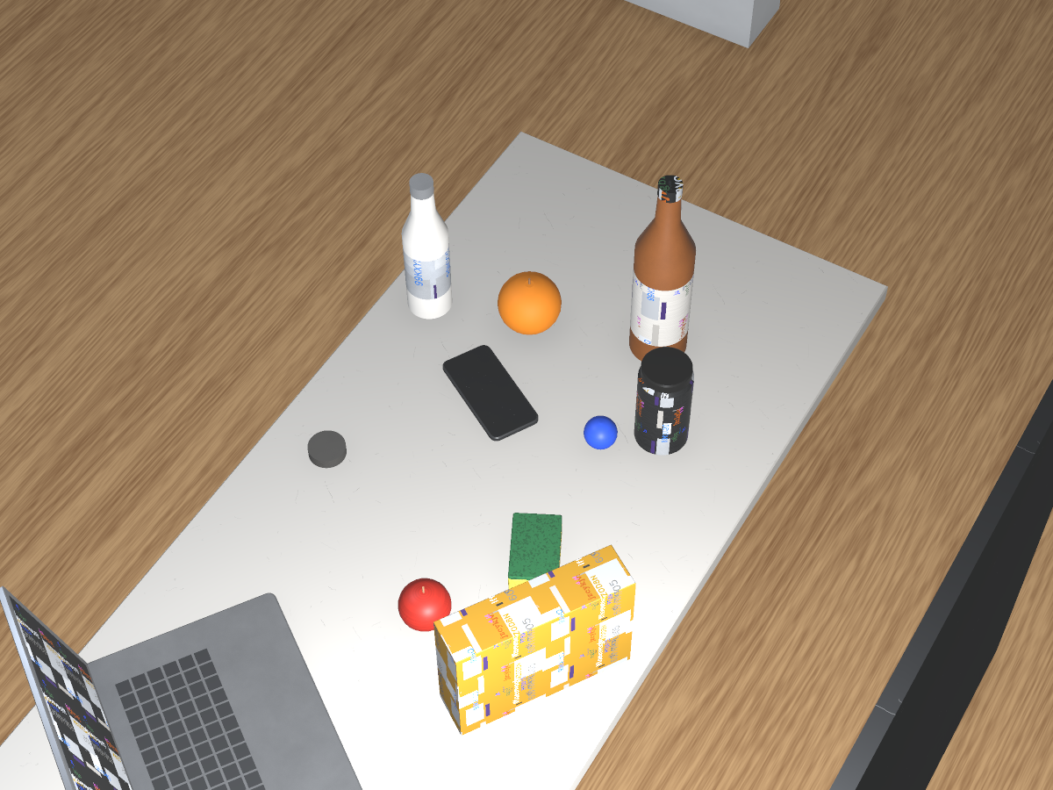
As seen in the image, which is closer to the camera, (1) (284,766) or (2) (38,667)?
(2) (38,667)

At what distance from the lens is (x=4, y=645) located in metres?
3.015

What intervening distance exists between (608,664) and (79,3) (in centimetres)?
238.5

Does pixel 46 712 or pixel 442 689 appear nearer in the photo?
pixel 46 712

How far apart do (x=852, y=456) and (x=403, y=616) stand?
129.3 centimetres

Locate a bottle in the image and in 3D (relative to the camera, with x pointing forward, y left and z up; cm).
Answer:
(426,253), at (237.7, 12.8, 18.1)

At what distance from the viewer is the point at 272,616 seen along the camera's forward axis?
2.191 m

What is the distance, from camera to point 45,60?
12.648 ft

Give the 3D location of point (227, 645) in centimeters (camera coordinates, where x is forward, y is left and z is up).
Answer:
(216.8, 34.8, -29.2)

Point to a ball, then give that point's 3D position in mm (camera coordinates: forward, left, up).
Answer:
[600, 432], at (2318, -92, -46)

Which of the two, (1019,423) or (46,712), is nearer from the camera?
(46,712)

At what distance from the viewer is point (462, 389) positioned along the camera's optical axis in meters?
2.399

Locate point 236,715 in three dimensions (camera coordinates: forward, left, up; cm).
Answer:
(211.3, 32.9, -36.4)

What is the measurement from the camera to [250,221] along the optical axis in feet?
11.735

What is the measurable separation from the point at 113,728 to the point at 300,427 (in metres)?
0.466

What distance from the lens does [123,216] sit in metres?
3.587

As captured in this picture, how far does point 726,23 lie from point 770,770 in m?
1.659

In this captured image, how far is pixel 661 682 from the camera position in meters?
2.967

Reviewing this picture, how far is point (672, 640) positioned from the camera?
3.014 metres
